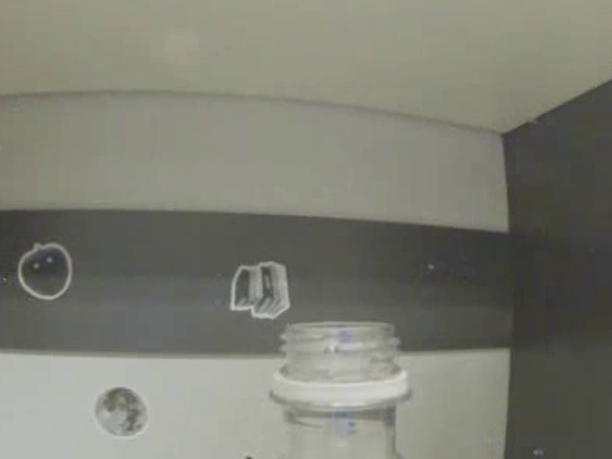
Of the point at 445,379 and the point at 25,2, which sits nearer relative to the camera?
the point at 25,2

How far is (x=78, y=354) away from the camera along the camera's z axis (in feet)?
1.08

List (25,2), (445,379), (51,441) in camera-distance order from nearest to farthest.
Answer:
(25,2)
(51,441)
(445,379)

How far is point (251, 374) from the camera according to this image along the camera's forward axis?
0.35 metres

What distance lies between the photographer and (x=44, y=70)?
0.34m

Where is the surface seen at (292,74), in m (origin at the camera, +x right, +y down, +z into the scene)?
(-0.011, -0.141, 0.378)

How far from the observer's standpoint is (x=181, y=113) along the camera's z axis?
0.39m

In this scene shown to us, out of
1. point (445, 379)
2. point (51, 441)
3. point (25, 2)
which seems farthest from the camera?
point (445, 379)

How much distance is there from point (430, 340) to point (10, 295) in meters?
0.34

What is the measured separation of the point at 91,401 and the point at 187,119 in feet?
0.86

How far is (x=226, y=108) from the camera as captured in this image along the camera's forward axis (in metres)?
0.40

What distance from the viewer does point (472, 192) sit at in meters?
0.43

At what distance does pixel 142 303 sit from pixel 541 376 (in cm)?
33.5

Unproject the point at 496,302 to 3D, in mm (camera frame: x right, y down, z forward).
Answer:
(171, 70, 413)

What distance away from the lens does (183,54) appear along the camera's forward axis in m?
0.34

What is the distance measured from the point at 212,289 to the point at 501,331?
0.837ft

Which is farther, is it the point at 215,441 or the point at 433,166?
the point at 433,166

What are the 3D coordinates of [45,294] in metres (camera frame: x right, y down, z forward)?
(-0.198, 0.049, 0.336)

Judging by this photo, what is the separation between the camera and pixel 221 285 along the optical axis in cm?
36.5

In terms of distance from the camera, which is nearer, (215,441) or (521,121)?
(215,441)

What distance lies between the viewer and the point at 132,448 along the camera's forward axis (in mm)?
321

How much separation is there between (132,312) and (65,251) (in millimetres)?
76

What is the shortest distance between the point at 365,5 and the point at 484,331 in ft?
1.03
